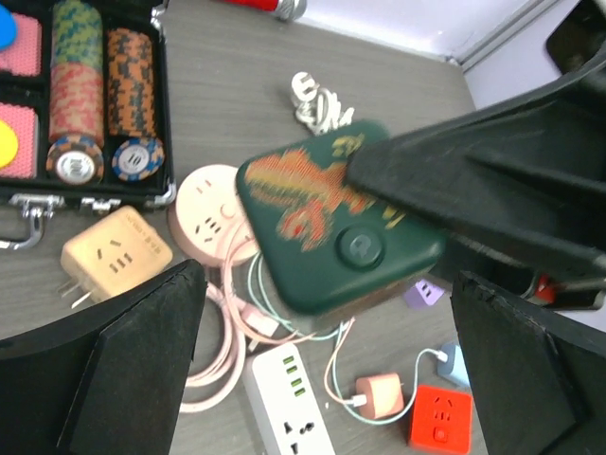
The gripper's remaining advance to be level with the white power strip near <286, 409> is 30 mm.
The lateral correction needed for the poker chip case near <115, 116> is to the left.
The poker chip case near <115, 116> is at a depth of 361 mm.
The fingertips would draw level with the tan cube plug near <381, 388> after a forward move of 69 mm.
